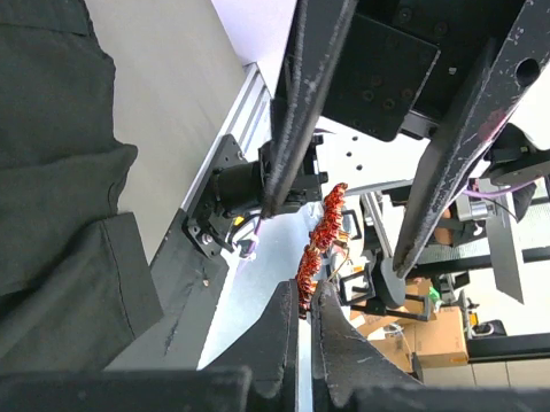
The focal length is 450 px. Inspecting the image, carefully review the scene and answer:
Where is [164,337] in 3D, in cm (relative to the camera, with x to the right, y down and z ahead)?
(-11.1, 13.3, 45.2)

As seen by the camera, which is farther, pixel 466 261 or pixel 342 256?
pixel 466 261

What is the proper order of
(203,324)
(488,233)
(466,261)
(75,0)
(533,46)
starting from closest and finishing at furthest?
(533,46), (75,0), (203,324), (488,233), (466,261)

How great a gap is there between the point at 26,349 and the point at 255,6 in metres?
0.603

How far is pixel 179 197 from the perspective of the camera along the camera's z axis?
53.5cm

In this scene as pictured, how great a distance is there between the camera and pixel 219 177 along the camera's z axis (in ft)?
1.920

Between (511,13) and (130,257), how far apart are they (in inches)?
14.46

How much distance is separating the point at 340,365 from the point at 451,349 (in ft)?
13.164

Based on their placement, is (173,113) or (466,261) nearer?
(173,113)

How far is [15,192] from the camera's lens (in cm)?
33.2

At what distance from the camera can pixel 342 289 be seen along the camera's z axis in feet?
3.245

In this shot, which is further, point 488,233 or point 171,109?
point 488,233

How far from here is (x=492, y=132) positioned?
0.148 metres

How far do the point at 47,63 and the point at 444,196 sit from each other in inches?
14.17

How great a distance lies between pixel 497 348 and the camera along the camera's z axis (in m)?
3.694

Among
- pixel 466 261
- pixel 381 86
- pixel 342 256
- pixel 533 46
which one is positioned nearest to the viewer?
pixel 533 46

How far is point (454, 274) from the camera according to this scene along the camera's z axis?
470.6 cm

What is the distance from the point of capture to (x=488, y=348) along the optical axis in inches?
146.75

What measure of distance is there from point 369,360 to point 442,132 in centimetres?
11.0

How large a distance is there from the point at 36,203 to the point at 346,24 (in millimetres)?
293

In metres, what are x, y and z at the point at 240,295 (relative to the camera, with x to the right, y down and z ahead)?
(-0.046, 0.123, 0.610)

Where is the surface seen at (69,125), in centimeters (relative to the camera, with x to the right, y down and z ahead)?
(-17.4, -6.8, 39.5)

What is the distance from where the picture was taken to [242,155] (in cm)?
68.7
